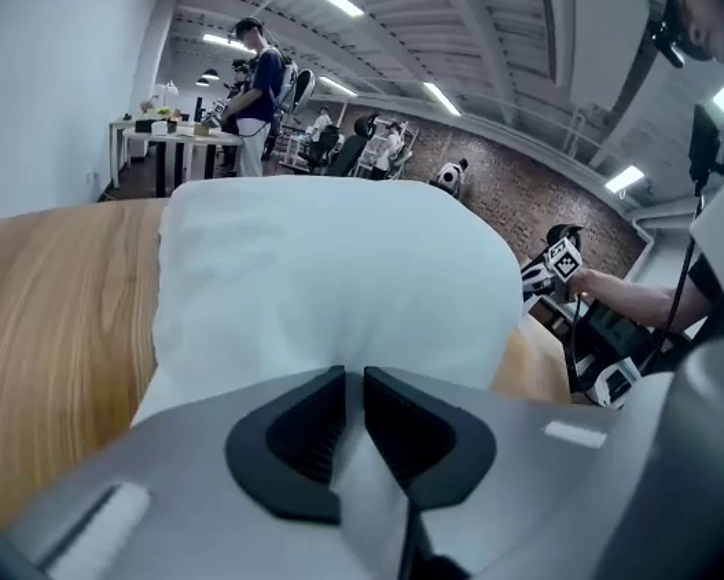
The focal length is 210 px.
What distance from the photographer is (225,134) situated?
1.308 meters

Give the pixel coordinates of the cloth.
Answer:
(327, 279)

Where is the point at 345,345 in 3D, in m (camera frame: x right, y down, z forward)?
(-0.009, 0.030, 0.109)

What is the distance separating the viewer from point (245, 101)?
3.547 feet

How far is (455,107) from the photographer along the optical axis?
2.813 meters

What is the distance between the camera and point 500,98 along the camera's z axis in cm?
212.1

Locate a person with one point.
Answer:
[258, 73]

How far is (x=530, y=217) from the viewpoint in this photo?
3414 millimetres

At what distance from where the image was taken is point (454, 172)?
337.1 cm

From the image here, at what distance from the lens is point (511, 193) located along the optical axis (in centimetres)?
351.5

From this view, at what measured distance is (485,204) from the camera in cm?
392.0
